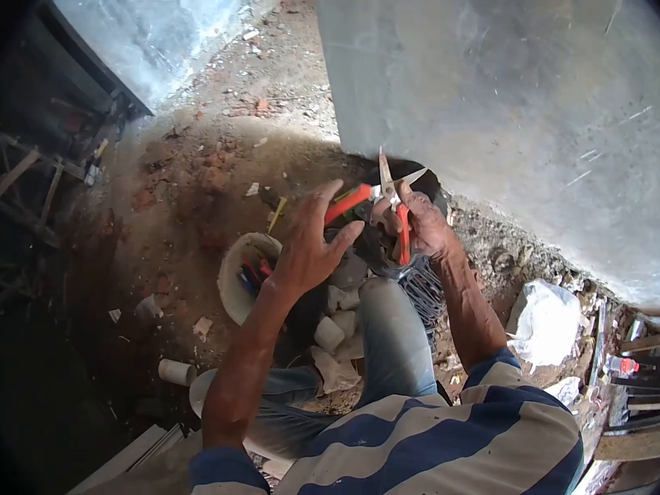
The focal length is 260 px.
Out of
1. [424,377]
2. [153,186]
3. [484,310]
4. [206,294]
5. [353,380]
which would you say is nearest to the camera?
[484,310]

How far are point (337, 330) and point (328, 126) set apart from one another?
2.656 ft

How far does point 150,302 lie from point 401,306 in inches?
40.83

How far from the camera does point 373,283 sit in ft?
1.994

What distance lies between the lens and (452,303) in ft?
1.211

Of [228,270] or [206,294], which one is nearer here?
[228,270]

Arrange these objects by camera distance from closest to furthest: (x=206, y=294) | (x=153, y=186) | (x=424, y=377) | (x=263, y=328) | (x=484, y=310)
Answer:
(x=263, y=328) < (x=484, y=310) < (x=424, y=377) < (x=206, y=294) < (x=153, y=186)

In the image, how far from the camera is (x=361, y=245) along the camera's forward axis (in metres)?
0.557

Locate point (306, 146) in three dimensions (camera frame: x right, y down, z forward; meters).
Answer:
(-0.098, -0.398, 0.949)

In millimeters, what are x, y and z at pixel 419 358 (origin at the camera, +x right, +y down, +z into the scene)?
(196, 247, 502)

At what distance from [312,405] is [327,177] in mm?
789

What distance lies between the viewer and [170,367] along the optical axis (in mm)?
725

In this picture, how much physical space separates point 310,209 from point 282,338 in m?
0.649

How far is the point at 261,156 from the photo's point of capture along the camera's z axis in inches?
38.66

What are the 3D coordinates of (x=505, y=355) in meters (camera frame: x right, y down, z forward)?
(0.265, 0.166, 0.292)

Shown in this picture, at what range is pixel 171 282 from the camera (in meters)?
0.900

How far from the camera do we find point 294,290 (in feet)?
0.997

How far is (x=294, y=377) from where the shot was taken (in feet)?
1.889

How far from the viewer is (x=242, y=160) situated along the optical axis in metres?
0.987

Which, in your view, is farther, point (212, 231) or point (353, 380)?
point (212, 231)

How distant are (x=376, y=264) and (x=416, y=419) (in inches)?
13.61

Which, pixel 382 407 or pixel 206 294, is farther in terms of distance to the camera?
pixel 206 294

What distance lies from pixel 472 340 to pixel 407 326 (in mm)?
200
